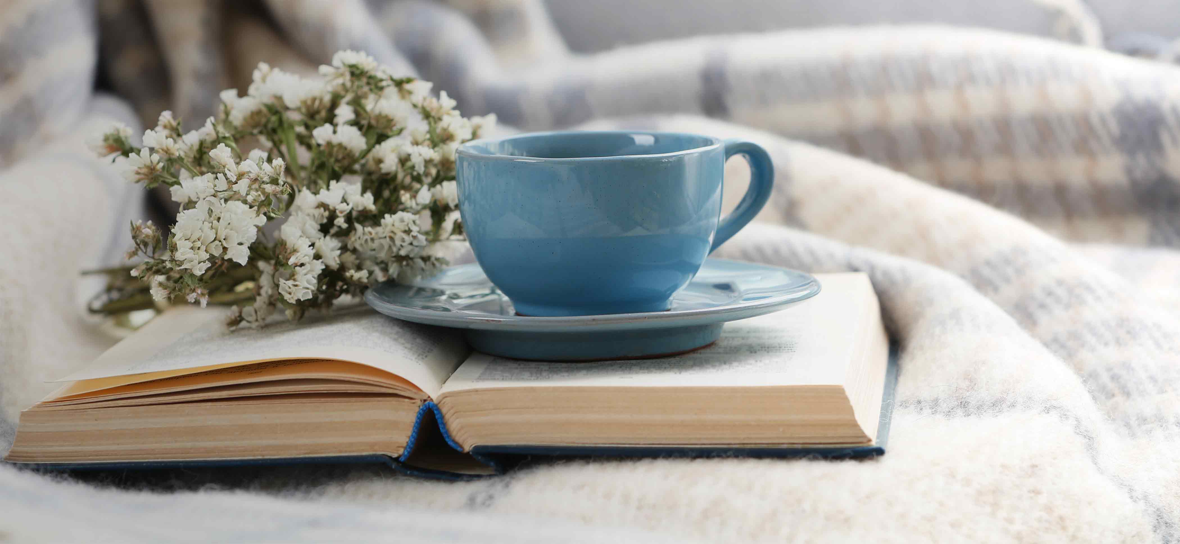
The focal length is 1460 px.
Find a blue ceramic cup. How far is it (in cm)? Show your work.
Location: (601, 216)
Edge pixels: (464, 226), (768, 197)
Apparent size = √((768 − 464)² + (226 − 197)²) = 305 px
Physical size ≈ 10.1 cm
Distance from the camera = focal length × physical size ÷ apparent size = 1460 × 10.1 ÷ 305 = 48.3 cm
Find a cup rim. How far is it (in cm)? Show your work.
Location: (562, 132)
Edge pixels: (455, 151), (720, 139)
Apparent size = √((720 − 455)² + (151 − 139)²) = 265 px
Physical size ≈ 9.1 cm
Distance from the camera = focal length × physical size ÷ apparent size = 1460 × 9.1 ÷ 265 = 50.1 cm
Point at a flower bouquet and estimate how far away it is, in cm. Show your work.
Location: (300, 182)
Edge pixels: (91, 306), (491, 122)
Apparent size = √((491 − 91)² + (306 − 122)²) = 440 px
Physical size ≈ 16.1 cm
Distance from the camera = focal length × physical size ÷ apparent size = 1460 × 16.1 ÷ 440 = 53.4 cm
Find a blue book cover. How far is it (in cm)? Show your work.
Location: (499, 457)
Edge pixels: (39, 469), (889, 427)
Apparent size = √((889 − 39)² + (469 − 427)²) = 851 px
Physical size ≈ 27.0 cm
Distance from the camera = focal length × physical size ÷ apparent size = 1460 × 27.0 ÷ 851 = 46.3 cm
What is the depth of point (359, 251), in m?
0.53
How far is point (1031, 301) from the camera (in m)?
0.58
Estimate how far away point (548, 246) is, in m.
0.48
